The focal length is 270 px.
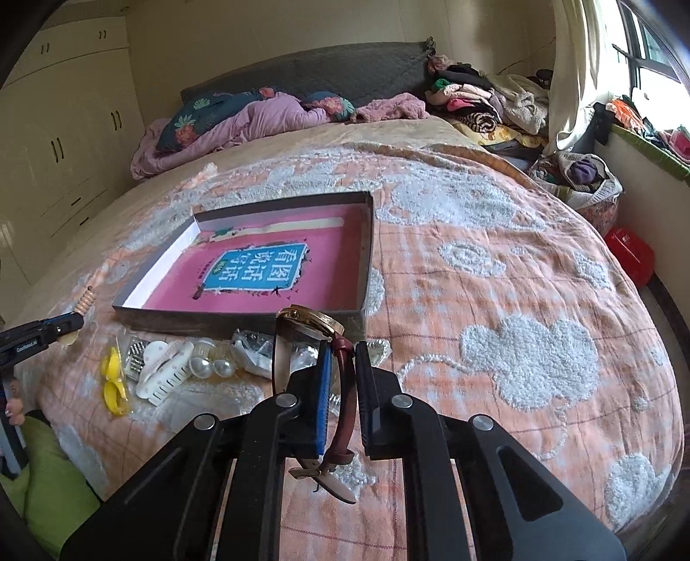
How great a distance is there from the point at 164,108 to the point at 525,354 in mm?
3156

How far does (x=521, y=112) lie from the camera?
3.348 ft

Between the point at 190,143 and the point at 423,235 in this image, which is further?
the point at 190,143

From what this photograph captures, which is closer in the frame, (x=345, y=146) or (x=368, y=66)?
(x=345, y=146)

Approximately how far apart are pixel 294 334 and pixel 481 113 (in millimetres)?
1642

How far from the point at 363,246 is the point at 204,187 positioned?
58.3 centimetres

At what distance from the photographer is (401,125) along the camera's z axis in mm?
1045

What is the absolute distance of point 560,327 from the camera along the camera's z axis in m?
0.183

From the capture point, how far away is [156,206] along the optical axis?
2.054 ft

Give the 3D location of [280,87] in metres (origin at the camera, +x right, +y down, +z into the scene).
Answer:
(-0.479, -1.519, 1.603)

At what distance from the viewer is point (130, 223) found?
1.951ft

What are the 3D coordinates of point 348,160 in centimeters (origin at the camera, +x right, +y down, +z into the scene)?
(1.4, -32.0, 63.8)

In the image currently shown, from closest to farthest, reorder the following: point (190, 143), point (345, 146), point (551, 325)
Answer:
point (551, 325) → point (345, 146) → point (190, 143)

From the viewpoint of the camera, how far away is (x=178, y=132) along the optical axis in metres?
1.148

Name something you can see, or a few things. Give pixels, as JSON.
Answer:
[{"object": "pink-lined box", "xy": [367, 259]}, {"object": "maroon-strap watch", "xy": [346, 395]}]

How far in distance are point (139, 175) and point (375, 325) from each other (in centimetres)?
188.1

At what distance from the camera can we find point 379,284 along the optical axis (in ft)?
0.855

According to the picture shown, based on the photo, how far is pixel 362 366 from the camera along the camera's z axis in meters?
0.092
